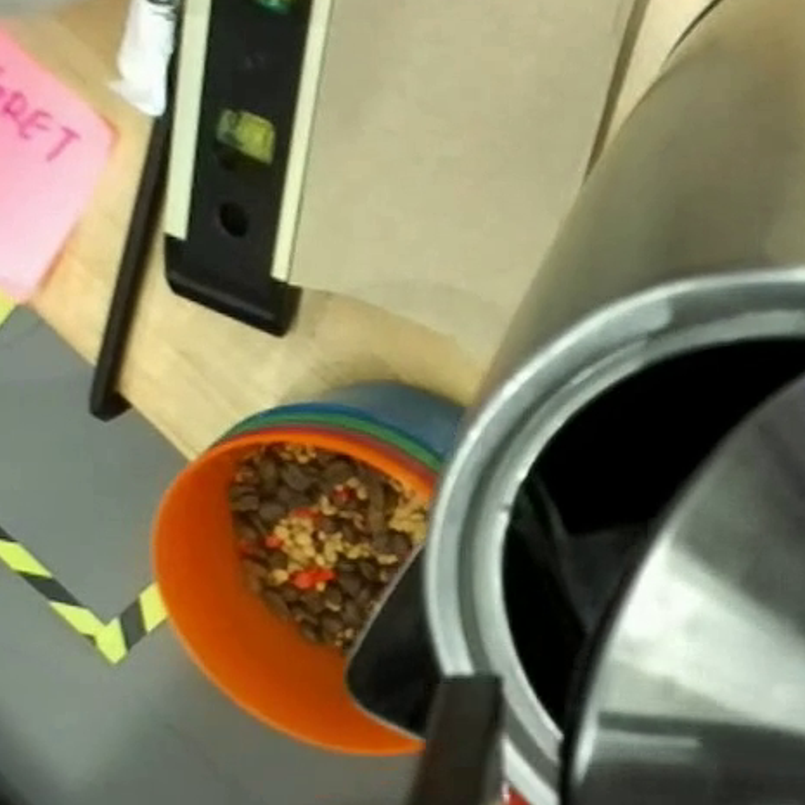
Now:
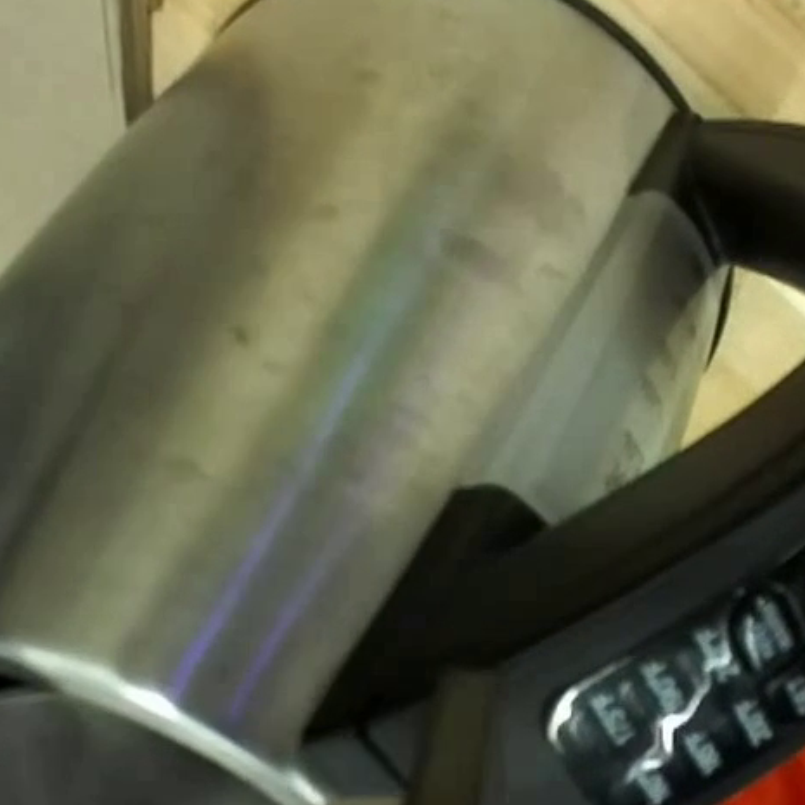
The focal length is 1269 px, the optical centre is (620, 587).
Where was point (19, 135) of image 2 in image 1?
[507, 70]
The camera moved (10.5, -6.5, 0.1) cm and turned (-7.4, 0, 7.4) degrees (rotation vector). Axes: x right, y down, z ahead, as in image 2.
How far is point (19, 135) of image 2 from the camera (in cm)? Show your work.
Match in image 1: (507, 70)
Lens distortion: small
With the camera's turn undone = (507, 70) rotated by (7.4, 0, -7.4) degrees = (419, -112)
Parallax in x = 419 - 19 = 400 px
Pixels from centre = 419 - 620 = -201 px
Depth = (focal length * move right - pixels from centre * move ahead) / parallax = (1269 * 10.5 - (-201) * 0.1) / 400 = (13324.5 - (-20.1)) / 400 = 13344.6 / 400 = 33.4 cm
